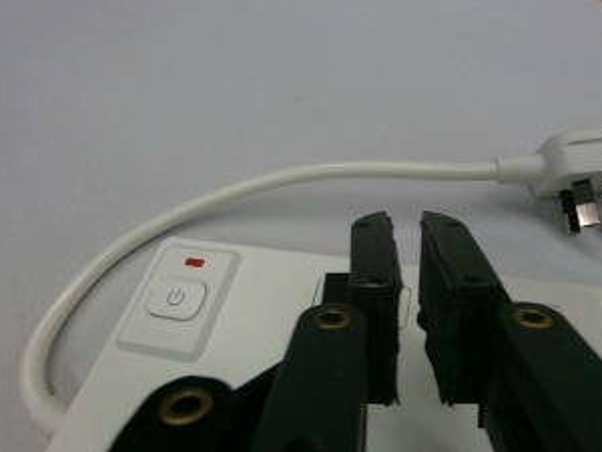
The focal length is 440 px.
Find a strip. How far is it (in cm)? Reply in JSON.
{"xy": [263, 282], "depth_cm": 14.3}
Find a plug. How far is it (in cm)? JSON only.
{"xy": [594, 161], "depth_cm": 15.3}
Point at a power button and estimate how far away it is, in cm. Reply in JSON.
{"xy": [175, 300], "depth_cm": 13.9}
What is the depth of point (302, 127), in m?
0.226
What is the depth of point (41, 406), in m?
0.139
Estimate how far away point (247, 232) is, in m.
0.188
